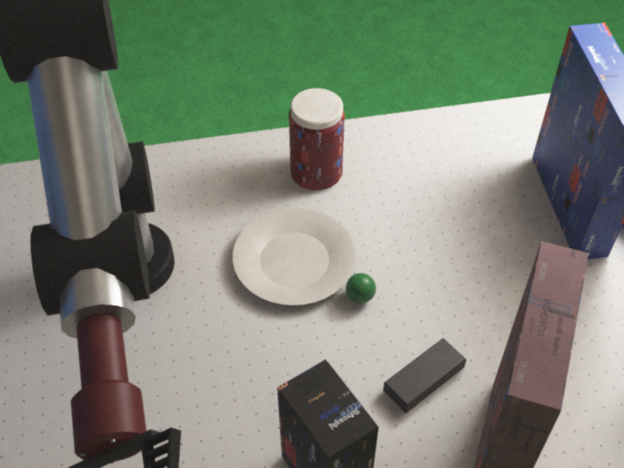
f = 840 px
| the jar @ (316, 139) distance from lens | 122.0 cm |
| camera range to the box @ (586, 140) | 114.1 cm |
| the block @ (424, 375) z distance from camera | 107.7 cm |
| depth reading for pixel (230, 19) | 307.3 cm |
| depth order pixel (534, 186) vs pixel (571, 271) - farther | Pixel (534, 186) |
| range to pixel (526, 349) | 78.2 cm |
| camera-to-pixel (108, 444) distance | 73.1 cm |
